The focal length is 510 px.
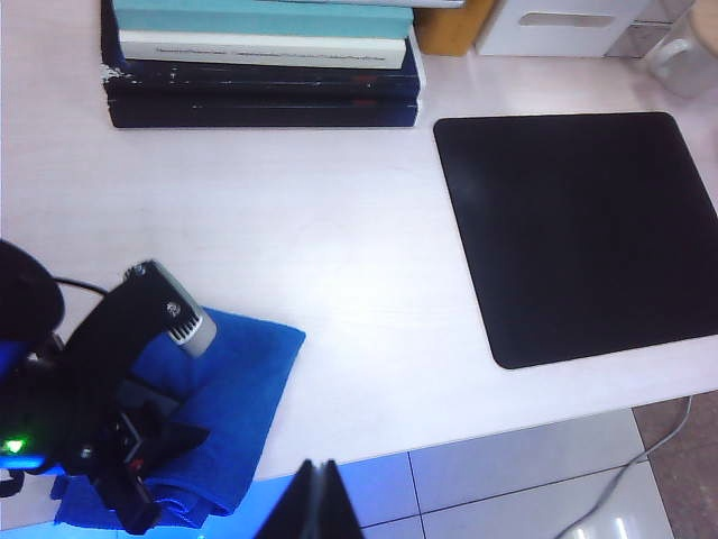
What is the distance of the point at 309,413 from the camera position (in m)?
0.419

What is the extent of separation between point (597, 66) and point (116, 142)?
56.7 centimetres

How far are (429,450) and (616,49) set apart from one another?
0.920m

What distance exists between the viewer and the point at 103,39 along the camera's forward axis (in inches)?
17.56

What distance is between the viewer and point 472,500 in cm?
119.5

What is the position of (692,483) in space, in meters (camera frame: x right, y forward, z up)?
(0.857, 1.336, -0.564)

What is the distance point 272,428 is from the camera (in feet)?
1.340

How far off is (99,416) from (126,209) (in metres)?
0.222

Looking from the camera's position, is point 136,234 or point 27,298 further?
point 136,234

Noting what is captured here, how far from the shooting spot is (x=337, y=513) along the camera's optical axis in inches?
3.17

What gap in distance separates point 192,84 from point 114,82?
63mm

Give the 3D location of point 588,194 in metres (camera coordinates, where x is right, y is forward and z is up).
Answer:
(0.246, 0.566, 0.081)

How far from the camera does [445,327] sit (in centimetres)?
47.4

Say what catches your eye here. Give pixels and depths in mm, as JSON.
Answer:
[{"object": "table", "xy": [338, 248], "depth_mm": 478}]

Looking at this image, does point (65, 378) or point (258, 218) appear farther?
point (258, 218)

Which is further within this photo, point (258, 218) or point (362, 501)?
point (362, 501)

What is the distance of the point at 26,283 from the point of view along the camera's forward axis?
22.8cm

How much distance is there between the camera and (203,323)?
30.3 cm
